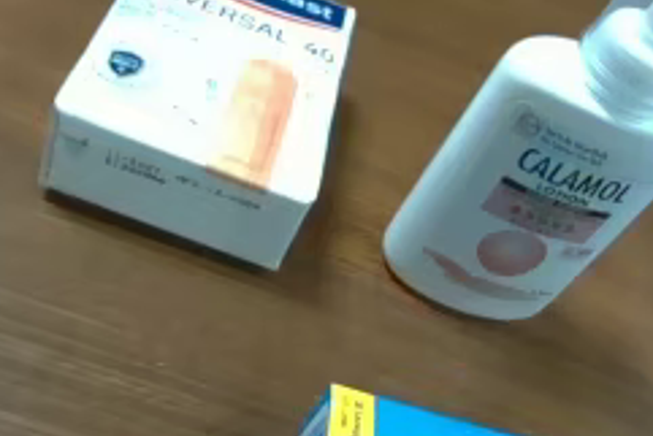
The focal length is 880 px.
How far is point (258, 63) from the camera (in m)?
0.286
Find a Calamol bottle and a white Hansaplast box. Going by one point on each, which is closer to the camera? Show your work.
Calamol bottle: pixel (573, 139), depth ≈ 23.9 cm
White Hansaplast box: pixel (193, 109), depth ≈ 26.3 cm
Depths: 23.9 < 26.3
Closer to the camera: Calamol bottle
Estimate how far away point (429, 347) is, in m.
0.289
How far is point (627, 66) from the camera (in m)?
0.223
